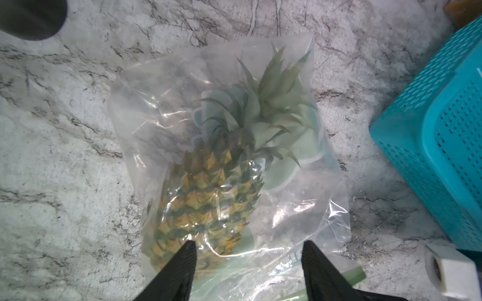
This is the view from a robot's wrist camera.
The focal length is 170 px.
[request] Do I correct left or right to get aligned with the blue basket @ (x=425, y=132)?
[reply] The blue basket is positioned to the gripper's right.
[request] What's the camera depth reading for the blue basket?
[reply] The camera sees the blue basket at a depth of 148 millimeters.
